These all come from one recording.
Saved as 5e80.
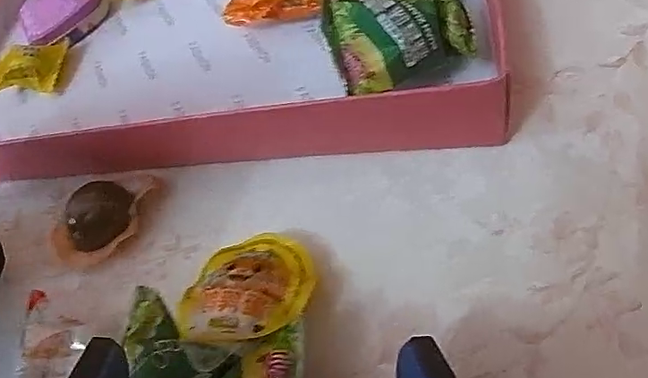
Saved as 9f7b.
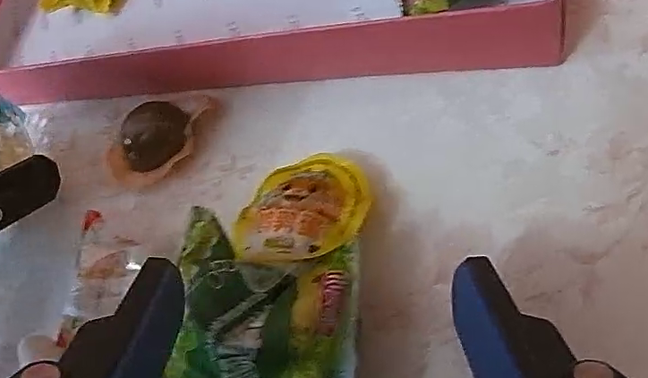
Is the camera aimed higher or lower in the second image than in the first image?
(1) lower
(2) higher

(1) lower

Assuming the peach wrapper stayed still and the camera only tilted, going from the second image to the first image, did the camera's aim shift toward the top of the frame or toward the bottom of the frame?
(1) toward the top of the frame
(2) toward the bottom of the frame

(1) toward the top of the frame

